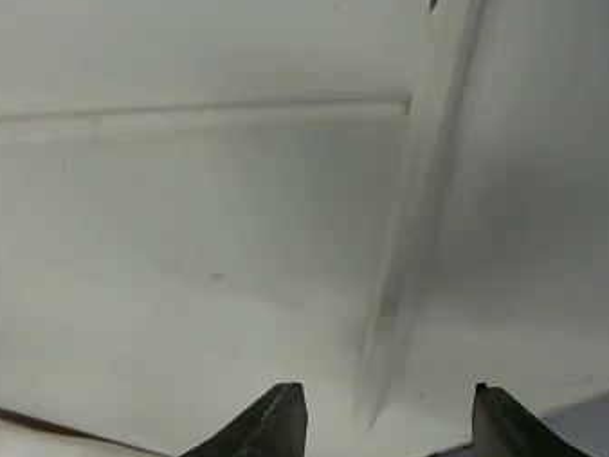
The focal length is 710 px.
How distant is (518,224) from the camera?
0.127 meters

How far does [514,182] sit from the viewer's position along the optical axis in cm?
11.8

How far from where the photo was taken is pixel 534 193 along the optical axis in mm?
119

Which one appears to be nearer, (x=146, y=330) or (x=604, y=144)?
(x=604, y=144)

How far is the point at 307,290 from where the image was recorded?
15.8cm

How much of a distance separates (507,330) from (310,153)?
6.9 centimetres

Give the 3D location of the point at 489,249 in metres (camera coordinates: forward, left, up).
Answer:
(0.135, -0.036, -0.004)

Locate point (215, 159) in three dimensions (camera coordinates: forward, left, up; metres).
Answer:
(0.127, 0.015, 0.012)

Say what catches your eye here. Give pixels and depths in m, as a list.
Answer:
- thin white chopstick (427,143): 0.114 m

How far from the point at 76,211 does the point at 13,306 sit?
55 mm

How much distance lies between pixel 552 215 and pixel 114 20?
0.253ft

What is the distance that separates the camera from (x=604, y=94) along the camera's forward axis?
10.0cm

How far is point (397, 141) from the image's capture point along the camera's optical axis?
0.379 feet

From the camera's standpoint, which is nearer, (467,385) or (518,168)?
(518,168)

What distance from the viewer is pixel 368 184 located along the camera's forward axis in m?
0.125

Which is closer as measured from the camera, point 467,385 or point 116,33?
point 116,33

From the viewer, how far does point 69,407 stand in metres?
0.248
